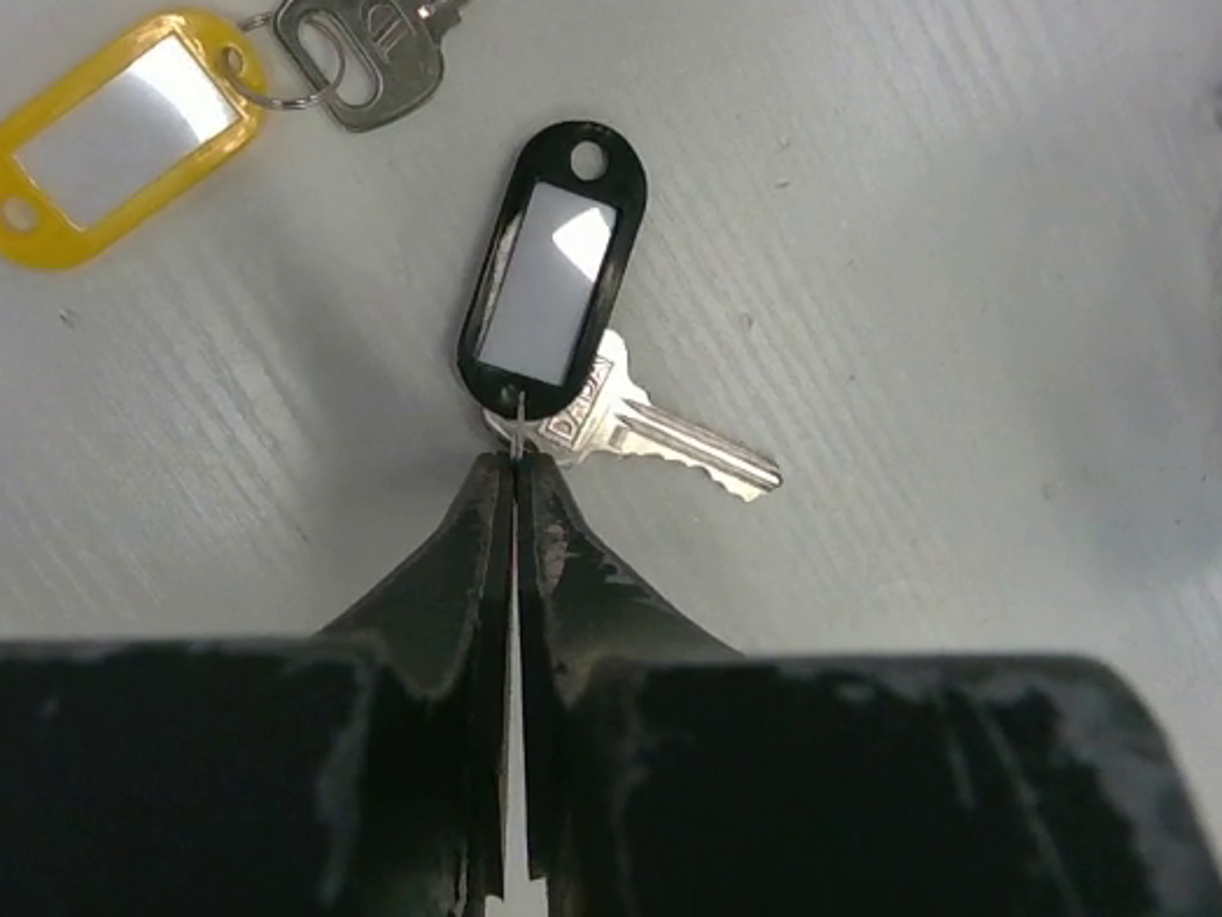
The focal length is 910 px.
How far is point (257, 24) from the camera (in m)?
0.14
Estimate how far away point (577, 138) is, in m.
0.14
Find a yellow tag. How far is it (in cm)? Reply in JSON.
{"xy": [145, 117], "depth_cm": 13.3}
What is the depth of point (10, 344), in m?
0.14
